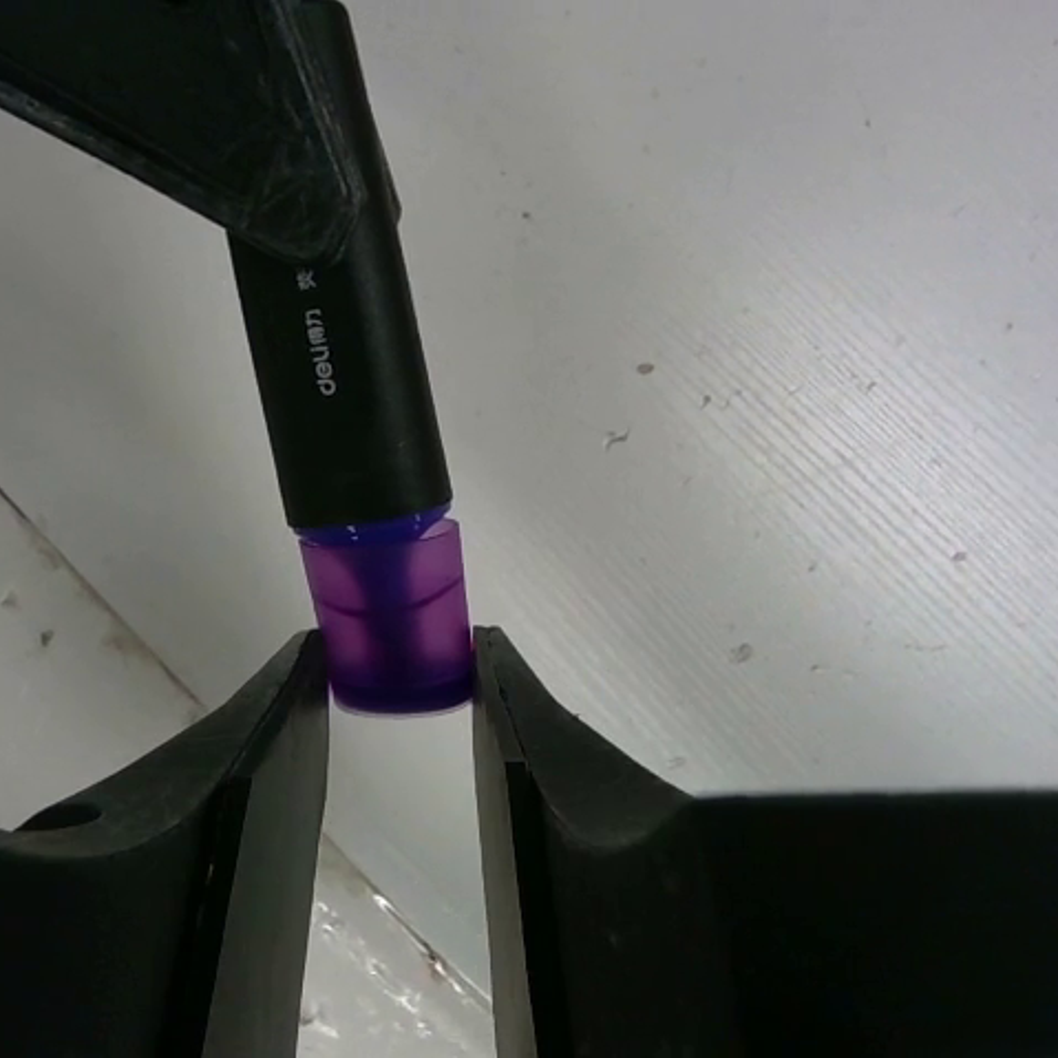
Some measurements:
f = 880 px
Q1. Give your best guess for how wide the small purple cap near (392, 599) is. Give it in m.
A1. About 0.023 m.

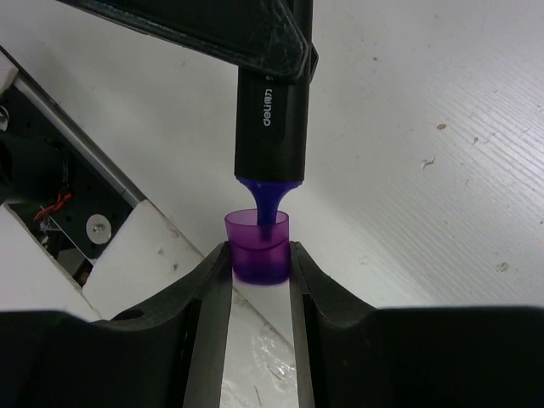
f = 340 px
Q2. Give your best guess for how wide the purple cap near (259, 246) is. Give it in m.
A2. About 0.024 m.

